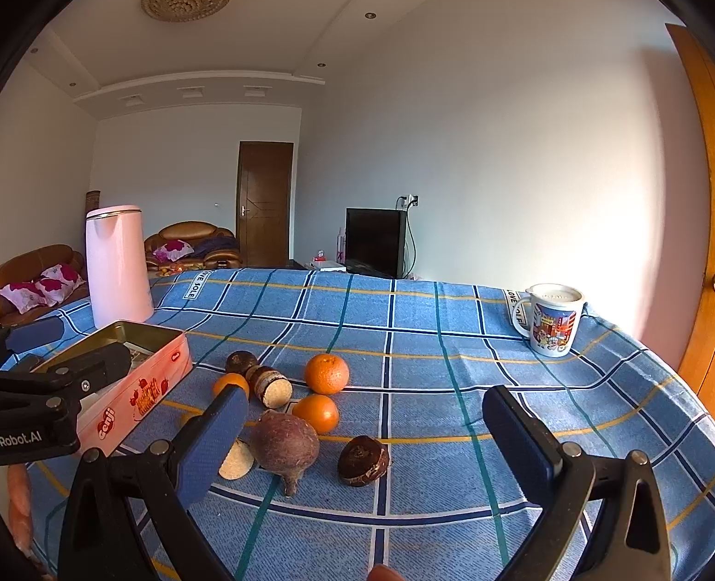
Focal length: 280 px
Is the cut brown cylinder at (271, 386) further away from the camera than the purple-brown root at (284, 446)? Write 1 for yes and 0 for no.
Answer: 1
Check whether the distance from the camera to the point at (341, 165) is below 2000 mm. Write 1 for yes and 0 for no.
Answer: 0
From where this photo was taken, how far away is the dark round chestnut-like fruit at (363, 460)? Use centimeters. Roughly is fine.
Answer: 17 cm.
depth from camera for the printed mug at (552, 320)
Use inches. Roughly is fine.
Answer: 14 in.
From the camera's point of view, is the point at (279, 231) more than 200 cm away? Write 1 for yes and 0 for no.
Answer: 1
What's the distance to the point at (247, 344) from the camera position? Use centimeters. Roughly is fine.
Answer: 37 cm.
